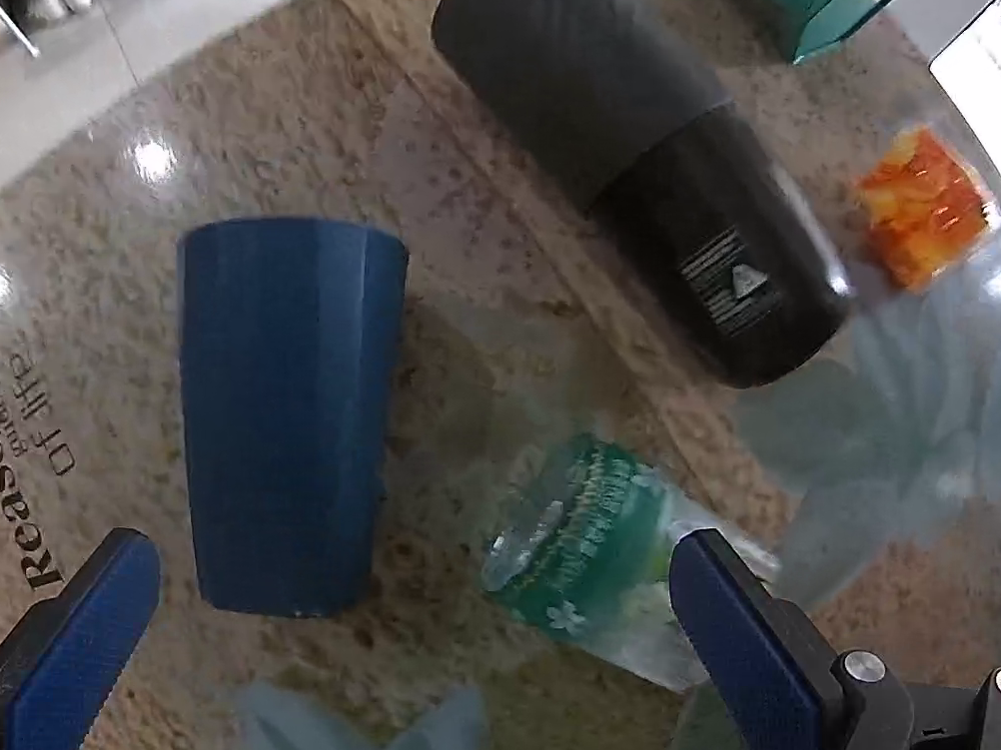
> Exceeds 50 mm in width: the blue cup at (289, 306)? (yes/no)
yes
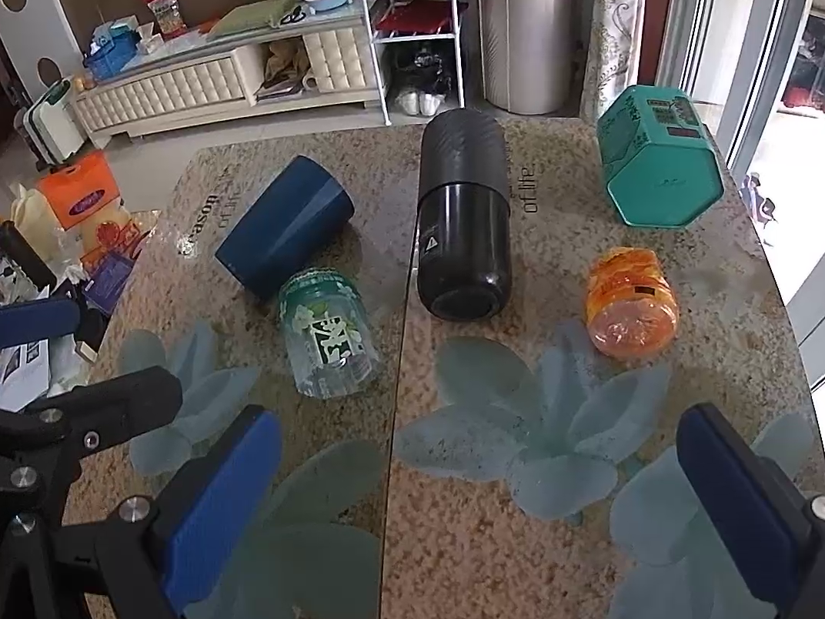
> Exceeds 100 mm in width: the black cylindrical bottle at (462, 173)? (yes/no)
no
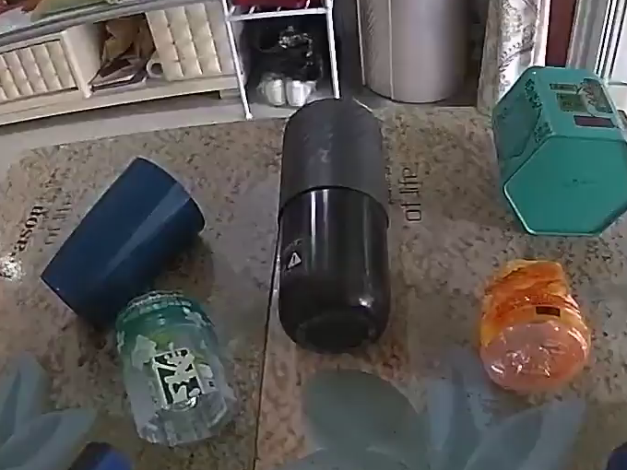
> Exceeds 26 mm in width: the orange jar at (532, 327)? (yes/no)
yes
